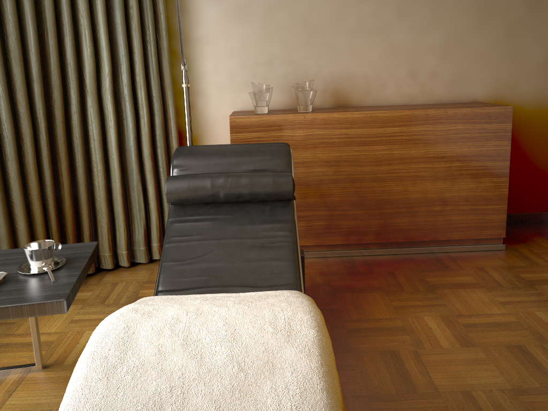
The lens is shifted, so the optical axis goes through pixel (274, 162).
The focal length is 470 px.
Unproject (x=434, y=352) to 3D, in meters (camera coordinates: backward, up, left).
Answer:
(-1.92, -0.77, -0.65)

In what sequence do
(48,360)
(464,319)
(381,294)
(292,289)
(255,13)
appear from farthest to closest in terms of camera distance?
(255,13)
(381,294)
(464,319)
(48,360)
(292,289)

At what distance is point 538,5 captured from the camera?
311 centimetres

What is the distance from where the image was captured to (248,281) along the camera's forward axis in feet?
6.03

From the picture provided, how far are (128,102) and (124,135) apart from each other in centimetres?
20

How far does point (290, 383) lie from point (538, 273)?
2.13 m

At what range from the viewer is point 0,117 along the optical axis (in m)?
2.27

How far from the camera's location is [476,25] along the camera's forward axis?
3.12m

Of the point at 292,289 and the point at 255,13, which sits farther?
the point at 255,13

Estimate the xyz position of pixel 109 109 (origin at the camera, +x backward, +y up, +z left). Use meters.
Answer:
(-2.69, 0.30, 0.93)

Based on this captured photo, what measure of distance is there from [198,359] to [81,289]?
5.80ft

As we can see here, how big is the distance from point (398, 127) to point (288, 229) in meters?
1.13

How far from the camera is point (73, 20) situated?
2570mm

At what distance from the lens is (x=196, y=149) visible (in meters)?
2.28

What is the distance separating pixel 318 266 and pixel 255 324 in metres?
1.65

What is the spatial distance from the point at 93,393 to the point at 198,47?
2431mm

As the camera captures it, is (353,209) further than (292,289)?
Yes

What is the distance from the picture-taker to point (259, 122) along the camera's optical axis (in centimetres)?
277

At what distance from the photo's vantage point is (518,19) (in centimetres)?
312

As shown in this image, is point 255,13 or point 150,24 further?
point 255,13

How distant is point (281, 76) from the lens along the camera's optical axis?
3157 mm

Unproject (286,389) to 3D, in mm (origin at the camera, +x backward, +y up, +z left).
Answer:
(-1029, -494, -26)

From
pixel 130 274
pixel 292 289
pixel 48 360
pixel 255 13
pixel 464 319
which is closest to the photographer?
pixel 292 289
